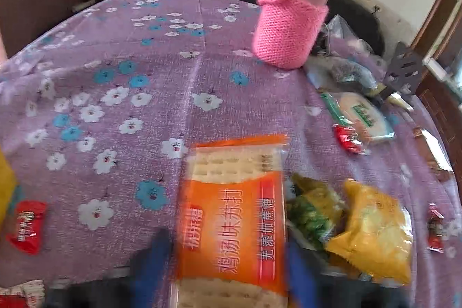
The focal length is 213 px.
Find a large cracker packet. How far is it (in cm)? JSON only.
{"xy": [235, 232], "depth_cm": 10.5}
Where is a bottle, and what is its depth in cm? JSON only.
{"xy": [290, 19], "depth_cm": 18.0}
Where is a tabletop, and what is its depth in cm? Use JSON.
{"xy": [114, 77], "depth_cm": 17.7}
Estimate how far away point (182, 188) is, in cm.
14.1
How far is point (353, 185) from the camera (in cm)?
14.1
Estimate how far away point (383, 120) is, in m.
0.214
